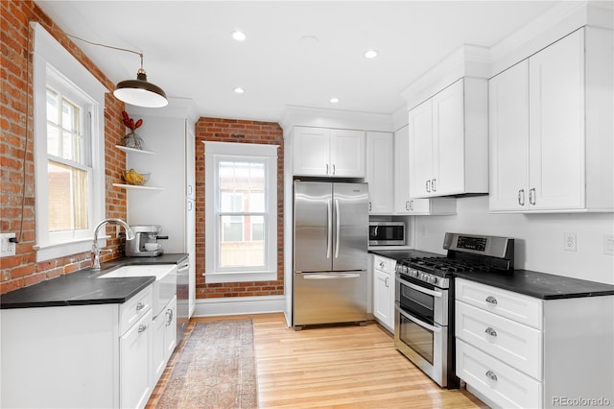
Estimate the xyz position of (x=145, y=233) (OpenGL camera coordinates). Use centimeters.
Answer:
(-169, -31, -322)

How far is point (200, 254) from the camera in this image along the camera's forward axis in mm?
4113

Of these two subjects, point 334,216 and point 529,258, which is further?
point 334,216

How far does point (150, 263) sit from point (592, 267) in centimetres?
342

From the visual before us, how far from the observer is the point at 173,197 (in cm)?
353

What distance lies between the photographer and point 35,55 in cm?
186

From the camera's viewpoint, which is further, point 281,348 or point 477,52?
point 281,348

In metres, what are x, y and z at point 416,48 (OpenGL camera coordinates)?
(0.86, 1.22, -2.41)

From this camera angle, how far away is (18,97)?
1747mm

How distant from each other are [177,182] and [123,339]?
7.13ft

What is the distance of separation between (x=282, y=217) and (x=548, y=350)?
3.16m

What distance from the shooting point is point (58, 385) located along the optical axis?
1560 millimetres

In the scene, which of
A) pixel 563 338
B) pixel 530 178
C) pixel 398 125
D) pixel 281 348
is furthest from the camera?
pixel 398 125

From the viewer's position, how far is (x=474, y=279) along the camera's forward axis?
2217mm

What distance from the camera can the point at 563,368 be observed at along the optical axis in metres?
1.77

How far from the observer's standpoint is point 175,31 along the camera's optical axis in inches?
85.9

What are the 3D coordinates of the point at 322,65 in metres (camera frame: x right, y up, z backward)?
(0.14, 1.20, -2.67)

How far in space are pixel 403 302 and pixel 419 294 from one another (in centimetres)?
32

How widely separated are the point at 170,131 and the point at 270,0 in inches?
85.5

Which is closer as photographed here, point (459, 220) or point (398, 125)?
point (459, 220)

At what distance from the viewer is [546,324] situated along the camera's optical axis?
174cm

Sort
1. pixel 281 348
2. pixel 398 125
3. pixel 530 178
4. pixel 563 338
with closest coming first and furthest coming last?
1. pixel 563 338
2. pixel 530 178
3. pixel 281 348
4. pixel 398 125

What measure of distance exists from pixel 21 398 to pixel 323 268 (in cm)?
273
